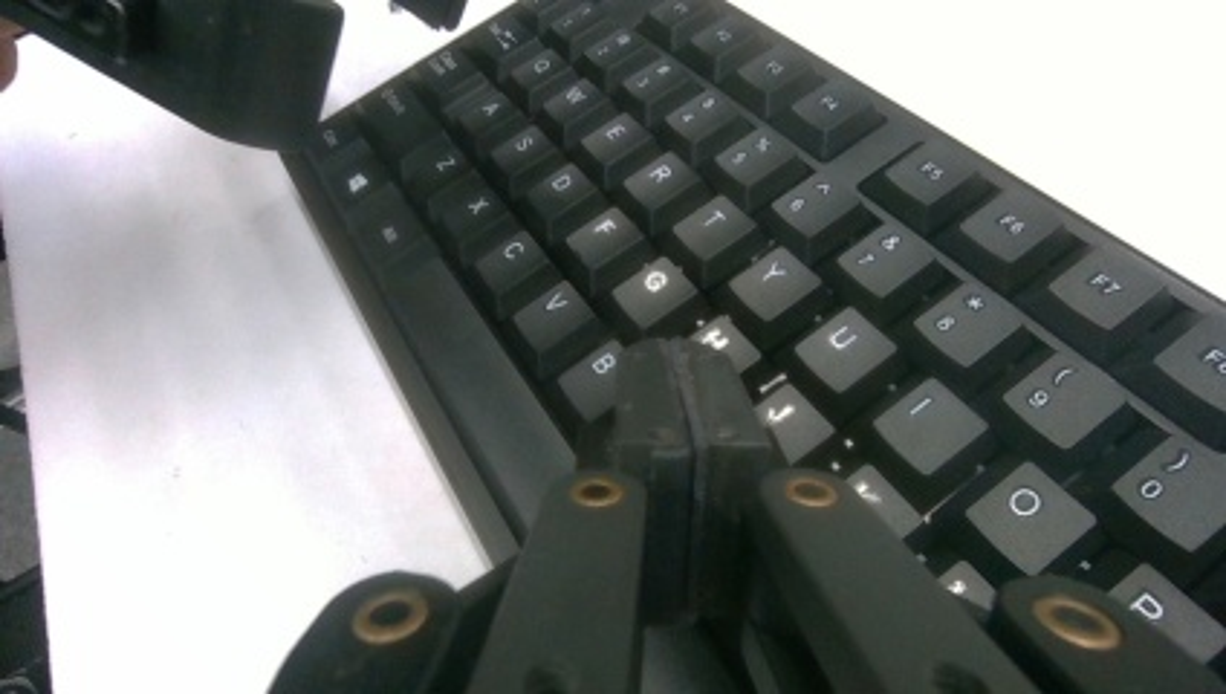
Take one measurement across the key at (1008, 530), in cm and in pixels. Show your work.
Actual span ≈ 1.7 cm
Edges: (967, 548), (1076, 503)
Span in pixels = √((1076 − 967)² + (548 − 503)²) = 118 px
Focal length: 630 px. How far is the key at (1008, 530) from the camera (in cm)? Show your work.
Depth = focal length × actual span ÷ span in pixels = 630 × 1.7 ÷ 118 = 9.1 cm
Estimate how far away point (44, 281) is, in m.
0.196
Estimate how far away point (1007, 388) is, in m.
0.103
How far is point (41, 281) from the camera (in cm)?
19.7
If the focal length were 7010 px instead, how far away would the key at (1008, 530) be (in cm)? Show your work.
Depth = focal length × actual span ÷ span in pixels = 7010 × 1.7 ÷ 118 = 101.0 cm
